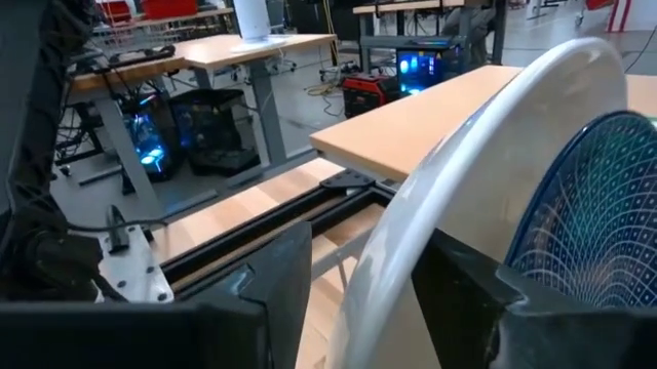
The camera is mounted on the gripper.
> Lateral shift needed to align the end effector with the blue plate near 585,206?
right by 9.2 cm
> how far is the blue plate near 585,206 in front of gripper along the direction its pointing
roughly 2.4 cm
